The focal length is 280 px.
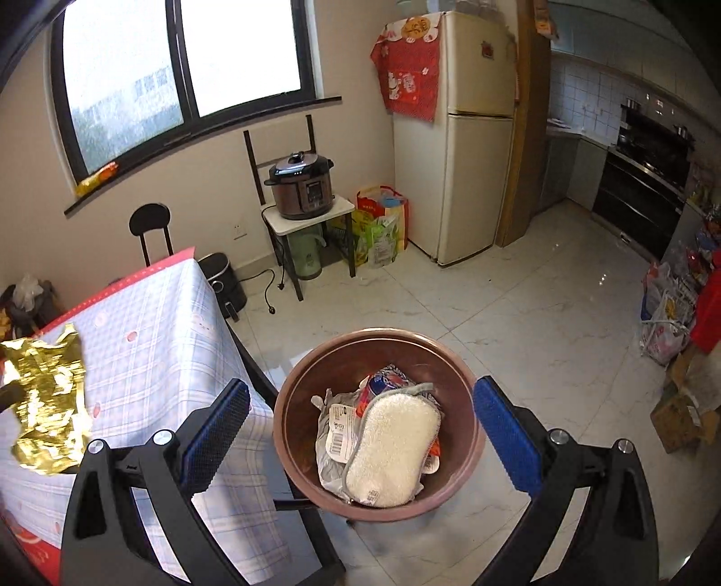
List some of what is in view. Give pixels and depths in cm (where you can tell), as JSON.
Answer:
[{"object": "white sponge", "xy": [392, 450], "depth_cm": 28.7}, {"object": "pressure cooker", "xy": [301, 185], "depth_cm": 105.8}, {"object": "brown trash bin", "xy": [468, 406]}, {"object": "cream fridge", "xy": [468, 135], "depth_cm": 102.8}]

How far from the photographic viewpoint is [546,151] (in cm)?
150.6

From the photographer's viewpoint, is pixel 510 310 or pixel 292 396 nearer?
pixel 292 396

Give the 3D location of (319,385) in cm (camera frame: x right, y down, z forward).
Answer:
(-5.7, 12.3, 38.2)

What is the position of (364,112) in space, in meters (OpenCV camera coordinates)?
(0.031, -1.075, 1.330)

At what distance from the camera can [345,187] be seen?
158.6cm

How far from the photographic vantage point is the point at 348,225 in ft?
4.372

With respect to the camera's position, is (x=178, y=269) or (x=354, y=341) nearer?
(x=354, y=341)

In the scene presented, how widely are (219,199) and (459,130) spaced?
3.995 feet

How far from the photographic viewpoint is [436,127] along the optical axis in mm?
1061

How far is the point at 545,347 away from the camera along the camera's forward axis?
110.1 centimetres

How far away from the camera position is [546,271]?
4.852 ft

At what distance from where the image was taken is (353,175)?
156.0 cm

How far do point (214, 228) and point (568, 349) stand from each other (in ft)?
6.400

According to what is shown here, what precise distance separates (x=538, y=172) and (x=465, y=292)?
1006 mm

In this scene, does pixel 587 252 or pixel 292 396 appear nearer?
pixel 292 396

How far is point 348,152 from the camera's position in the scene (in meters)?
1.454

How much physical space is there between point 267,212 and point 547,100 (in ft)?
5.753
